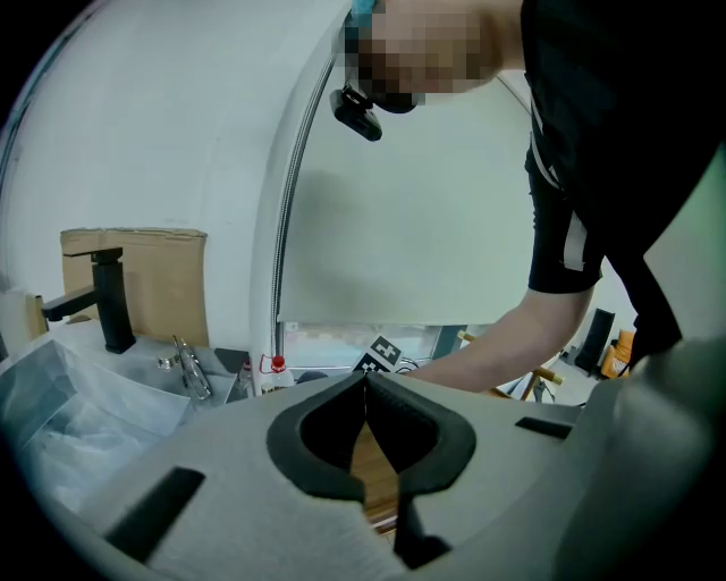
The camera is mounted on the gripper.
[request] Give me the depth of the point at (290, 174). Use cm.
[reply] The depth is 43 centimetres.
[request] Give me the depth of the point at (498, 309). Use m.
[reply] It's about 0.86 metres away.
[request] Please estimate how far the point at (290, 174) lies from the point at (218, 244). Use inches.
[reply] About 13 inches, straight-line.
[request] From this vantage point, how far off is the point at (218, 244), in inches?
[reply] Looks like 9 inches.
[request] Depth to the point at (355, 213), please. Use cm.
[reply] That's 52 centimetres.
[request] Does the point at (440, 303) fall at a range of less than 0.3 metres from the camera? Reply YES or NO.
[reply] NO
